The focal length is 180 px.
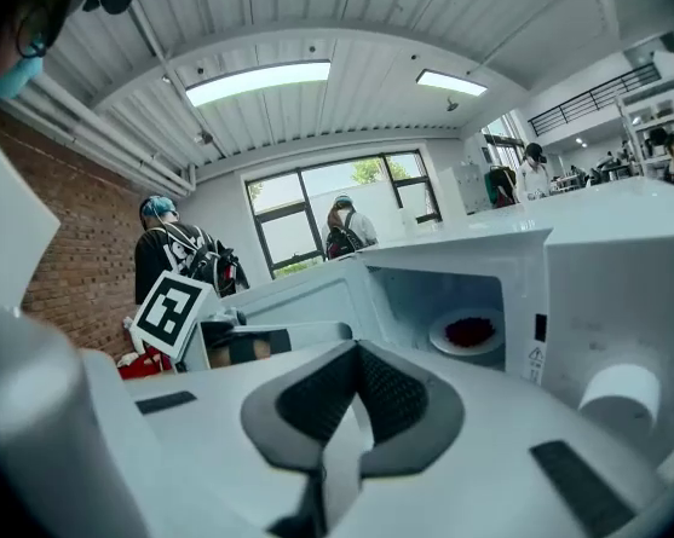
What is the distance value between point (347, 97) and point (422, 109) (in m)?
1.254

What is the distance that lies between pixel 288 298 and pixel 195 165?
2.786 m

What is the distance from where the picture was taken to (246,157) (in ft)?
6.785

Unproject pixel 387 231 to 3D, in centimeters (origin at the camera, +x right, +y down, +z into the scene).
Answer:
(80.6, -59.4, 275.9)

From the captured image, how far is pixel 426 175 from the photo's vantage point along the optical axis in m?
2.725

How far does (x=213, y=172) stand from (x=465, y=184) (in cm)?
369.6

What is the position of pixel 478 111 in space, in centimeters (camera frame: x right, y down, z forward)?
(238.7, -266.9, 185.8)

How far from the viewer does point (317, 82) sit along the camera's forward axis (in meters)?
1.233

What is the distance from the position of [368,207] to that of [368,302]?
2.590 m

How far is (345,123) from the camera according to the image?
2016mm

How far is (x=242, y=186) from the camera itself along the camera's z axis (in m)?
2.231

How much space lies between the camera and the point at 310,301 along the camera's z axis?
1.037 ft

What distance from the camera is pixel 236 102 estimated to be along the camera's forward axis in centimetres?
120.0

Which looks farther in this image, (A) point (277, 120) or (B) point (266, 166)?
(B) point (266, 166)

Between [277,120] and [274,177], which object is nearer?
[277,120]

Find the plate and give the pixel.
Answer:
(468, 331)

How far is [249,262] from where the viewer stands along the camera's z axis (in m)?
2.370

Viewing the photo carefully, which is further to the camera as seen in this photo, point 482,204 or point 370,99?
point 482,204
